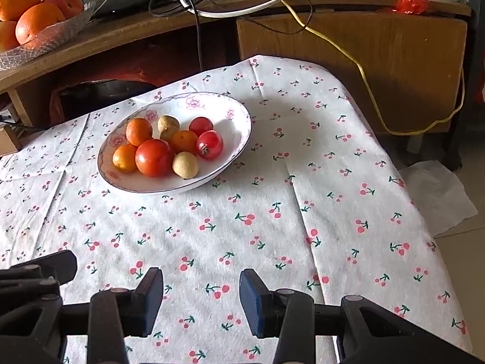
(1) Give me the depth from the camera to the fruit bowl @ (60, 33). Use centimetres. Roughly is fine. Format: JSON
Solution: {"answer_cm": 40}
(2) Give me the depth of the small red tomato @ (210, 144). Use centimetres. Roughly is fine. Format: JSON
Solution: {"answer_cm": 33}
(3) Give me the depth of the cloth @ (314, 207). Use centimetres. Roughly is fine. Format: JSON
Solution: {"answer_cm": 28}
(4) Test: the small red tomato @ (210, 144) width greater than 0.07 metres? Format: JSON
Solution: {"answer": false}
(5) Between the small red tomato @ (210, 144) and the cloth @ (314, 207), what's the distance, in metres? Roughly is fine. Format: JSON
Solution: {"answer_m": 0.13}
